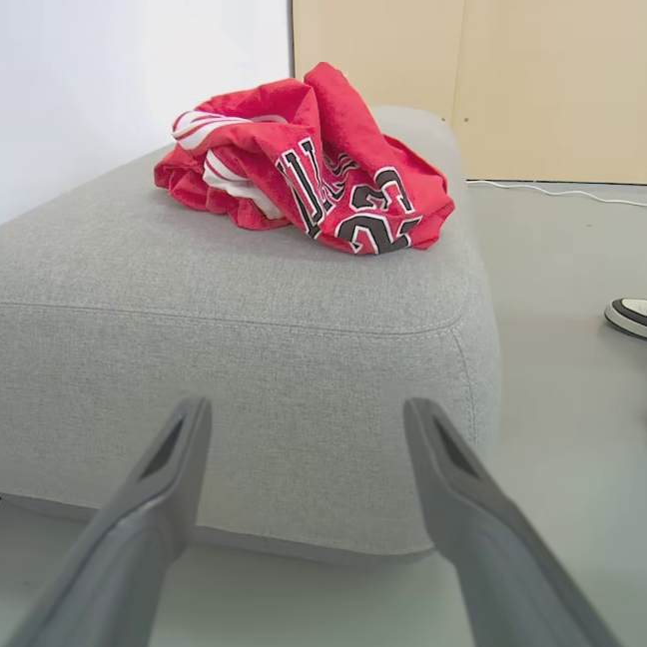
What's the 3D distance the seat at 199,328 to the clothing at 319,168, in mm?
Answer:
Around 156 millimeters
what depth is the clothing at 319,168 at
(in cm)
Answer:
Around 38.3 centimeters
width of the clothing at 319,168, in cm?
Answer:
Around 14.0 centimeters
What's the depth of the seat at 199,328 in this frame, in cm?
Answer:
Around 36.4 centimeters
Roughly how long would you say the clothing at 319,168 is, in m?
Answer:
Around 0.243 meters
